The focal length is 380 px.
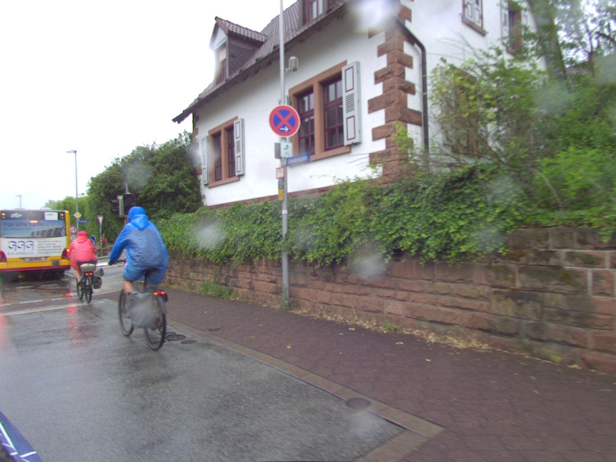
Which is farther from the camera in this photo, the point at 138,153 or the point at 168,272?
the point at 138,153

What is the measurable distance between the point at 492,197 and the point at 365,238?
5.95 feet

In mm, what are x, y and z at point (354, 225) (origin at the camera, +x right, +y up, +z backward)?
(717, 93, -6024)

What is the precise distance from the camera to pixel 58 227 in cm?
1517

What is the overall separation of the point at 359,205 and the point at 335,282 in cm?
132

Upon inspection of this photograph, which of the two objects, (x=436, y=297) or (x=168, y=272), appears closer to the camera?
(x=168, y=272)

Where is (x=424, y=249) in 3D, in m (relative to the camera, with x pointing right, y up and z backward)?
(1.52, -0.23, -5.05)

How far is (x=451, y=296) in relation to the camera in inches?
193

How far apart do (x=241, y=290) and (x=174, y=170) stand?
816 centimetres

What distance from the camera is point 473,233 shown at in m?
4.69

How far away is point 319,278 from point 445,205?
8.38 feet

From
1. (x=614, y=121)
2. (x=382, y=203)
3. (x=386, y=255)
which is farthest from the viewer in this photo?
(x=614, y=121)

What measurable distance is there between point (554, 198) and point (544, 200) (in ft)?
2.13

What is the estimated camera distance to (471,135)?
4504mm

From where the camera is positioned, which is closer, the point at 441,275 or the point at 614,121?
the point at 441,275

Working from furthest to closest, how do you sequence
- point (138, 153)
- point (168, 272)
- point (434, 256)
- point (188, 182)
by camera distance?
point (138, 153) > point (188, 182) > point (434, 256) > point (168, 272)

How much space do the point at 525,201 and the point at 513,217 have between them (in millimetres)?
263

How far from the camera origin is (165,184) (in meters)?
14.2

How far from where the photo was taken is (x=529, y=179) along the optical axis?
4.90 metres

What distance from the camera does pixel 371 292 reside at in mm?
5867

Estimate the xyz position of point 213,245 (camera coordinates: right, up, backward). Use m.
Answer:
(-2.35, -0.34, -9.53)

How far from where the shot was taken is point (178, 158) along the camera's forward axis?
1500cm

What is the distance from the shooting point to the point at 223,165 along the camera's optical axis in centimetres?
1357
